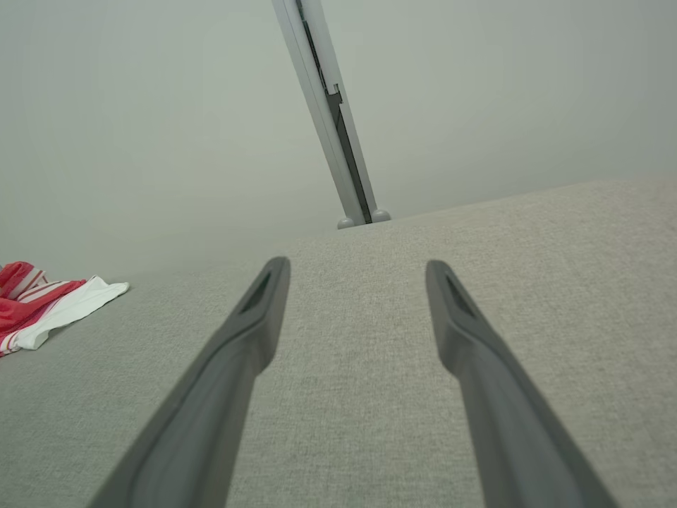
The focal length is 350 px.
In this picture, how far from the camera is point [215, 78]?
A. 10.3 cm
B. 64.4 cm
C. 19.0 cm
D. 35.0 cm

B

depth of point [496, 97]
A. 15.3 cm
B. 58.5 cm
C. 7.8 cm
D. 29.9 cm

B

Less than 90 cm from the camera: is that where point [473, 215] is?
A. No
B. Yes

B

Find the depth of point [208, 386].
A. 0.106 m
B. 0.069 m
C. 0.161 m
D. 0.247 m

B

